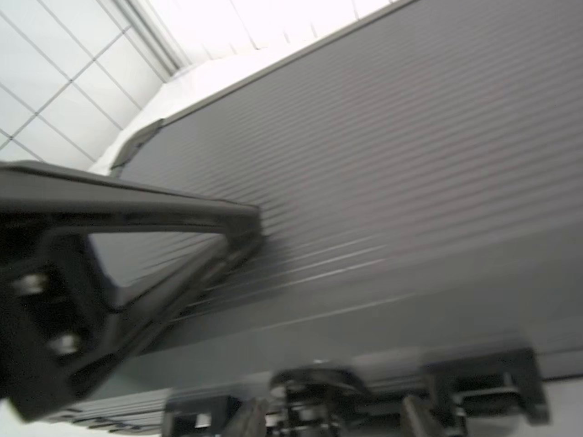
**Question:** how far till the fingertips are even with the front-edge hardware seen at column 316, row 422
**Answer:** approximately 8 millimeters

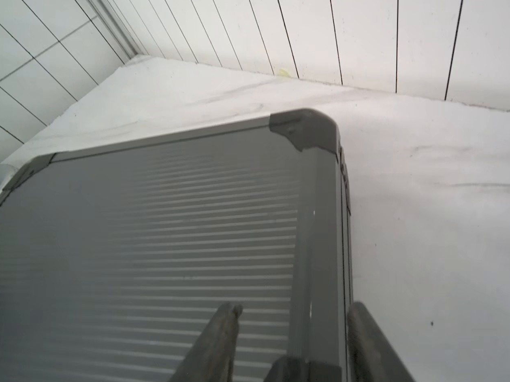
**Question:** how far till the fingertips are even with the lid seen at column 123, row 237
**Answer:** approximately 90 millimeters

